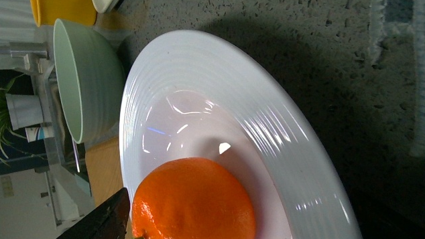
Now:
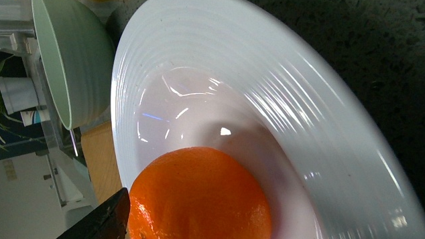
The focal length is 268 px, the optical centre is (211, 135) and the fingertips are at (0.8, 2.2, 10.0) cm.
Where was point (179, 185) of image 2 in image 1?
[177, 186]
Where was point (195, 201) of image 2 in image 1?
[190, 200]
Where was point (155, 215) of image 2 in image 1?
[156, 211]
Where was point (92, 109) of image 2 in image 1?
[101, 125]
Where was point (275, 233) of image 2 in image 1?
[258, 235]
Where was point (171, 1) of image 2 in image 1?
[178, 39]
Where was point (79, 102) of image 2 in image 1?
[91, 118]
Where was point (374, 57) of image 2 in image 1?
[329, 86]
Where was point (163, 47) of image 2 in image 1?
[169, 73]
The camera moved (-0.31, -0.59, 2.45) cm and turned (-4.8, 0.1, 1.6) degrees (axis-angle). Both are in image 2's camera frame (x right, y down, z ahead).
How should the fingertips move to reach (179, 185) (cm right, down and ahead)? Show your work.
In image 1: (177, 186)
Lens distortion: small
With the camera's turn undone = (177, 186) rotated by (4.8, -0.1, -1.6) degrees = (178, 164)
Parallax in y = 164 − 185 = -21 px
Pixels from centre = 164 − 135 = 29 px
Depth = (focal length × move down − pixels from centre × move ahead) ÷ parallax = (268 × (-0.59) − 29 × 2.45) ÷ (-21) = (-158.12 − 71.05) ÷ (-21) = -229.17 ÷ (-21) = 10.9 cm
Right of the camera = (x − centre x) × depth ÷ focal length = (179 − 211) × 10.9 ÷ 268 = -1.3 cm
Down from the camera = (y − centre y) × depth ÷ focal length = (185 − 135) × 10.9 ÷ 268 = 2.0 cm
From the fingertips = (right, down, depth) − fingertips = (-1.3, 2.0, 10.9) − (0.8, 2.2, 10.0) = (-2.1, -0.2, 0.9) cm
Would closing now pinch that exact spot? maybe
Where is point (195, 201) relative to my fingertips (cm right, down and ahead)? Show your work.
In image 1: (190, 200)
Lens distortion: small
With the camera's turn undone = (190, 200) rotated by (4.8, -0.1, -1.6) degrees = (191, 177)
Parallax in y = 177 − 201 = -24 px
Pixels from centre = 177 − 135 = 42 px
Depth = (focal length × move down − pixels from centre × move ahead) ÷ parallax = (268 × (-0.59) − 42 × 2.45) ÷ (-24) = (-158.12 − 102.9) ÷ (-24) = -261.02 ÷ (-24) = 10.9 cm
Right of the camera = (x − centre x) × depth ÷ focal length = (195 − 211) × 10.9 ÷ 268 = -0.7 cm
Down from the camera = (y − centre y) × depth ÷ focal length = (201 − 135) × 10.9 ÷ 268 = 2.7 cm
From the fingertips = (right, down, depth) − fingertips = (-0.7, 2.7, 10.9) − (0.8, 2.2, 10.0) = (-1.5, 0.5, 0.9) cm
Would closing now pinch that exact spot? maybe
